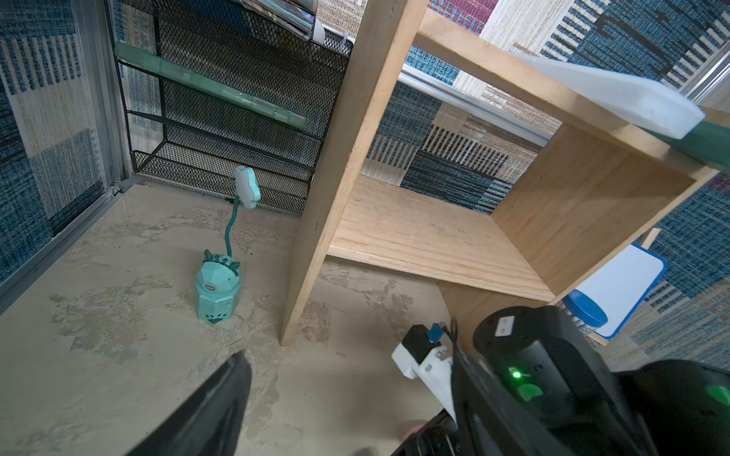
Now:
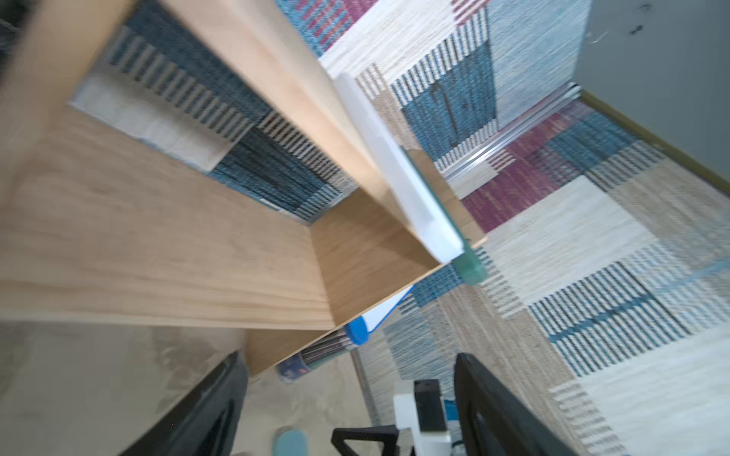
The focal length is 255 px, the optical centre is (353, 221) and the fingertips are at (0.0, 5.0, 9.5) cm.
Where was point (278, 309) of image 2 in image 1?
[489, 272]
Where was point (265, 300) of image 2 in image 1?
[474, 264]
